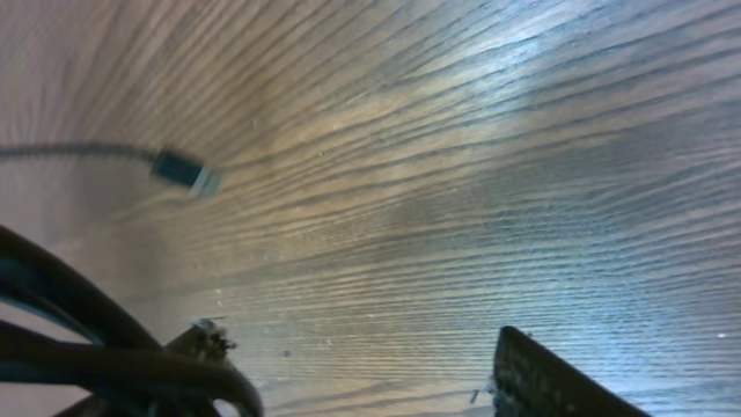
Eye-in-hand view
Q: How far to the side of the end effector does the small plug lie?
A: 134 mm left.
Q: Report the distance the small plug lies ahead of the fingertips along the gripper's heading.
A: 176 mm.
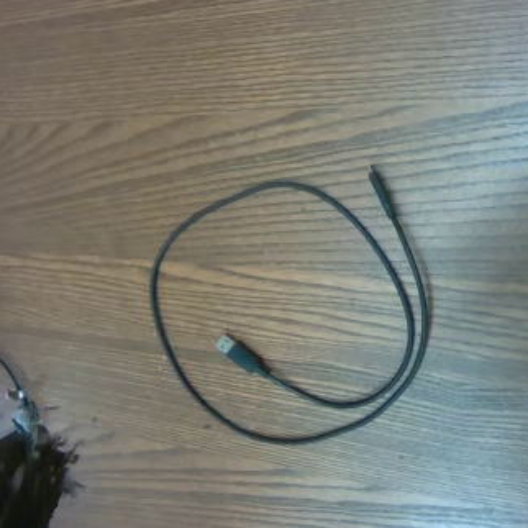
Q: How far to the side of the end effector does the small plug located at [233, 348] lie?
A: 82 mm left.
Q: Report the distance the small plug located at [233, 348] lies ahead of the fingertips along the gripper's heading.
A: 288 mm.
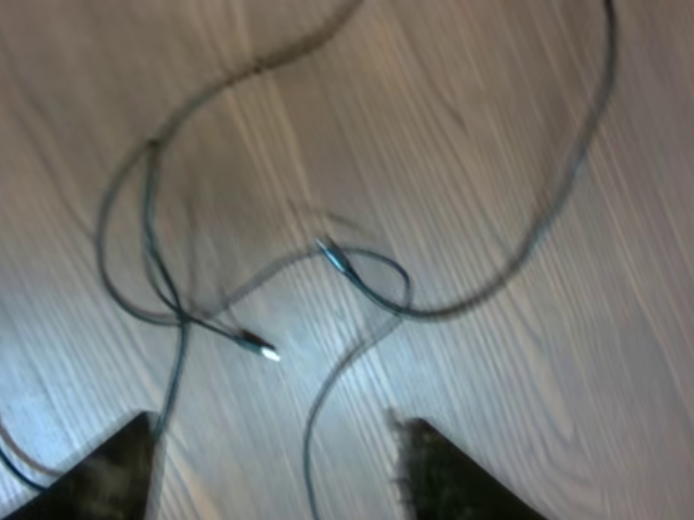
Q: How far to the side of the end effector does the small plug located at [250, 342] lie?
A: 27 mm left.
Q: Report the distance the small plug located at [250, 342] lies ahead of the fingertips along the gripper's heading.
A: 235 mm.
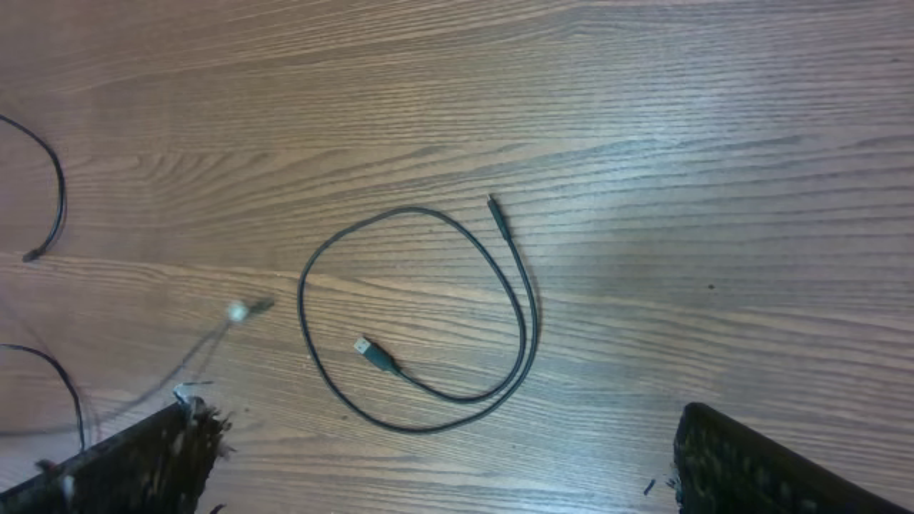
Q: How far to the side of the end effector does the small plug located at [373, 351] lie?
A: 76 mm left.
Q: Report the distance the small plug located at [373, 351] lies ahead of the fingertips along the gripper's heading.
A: 281 mm.
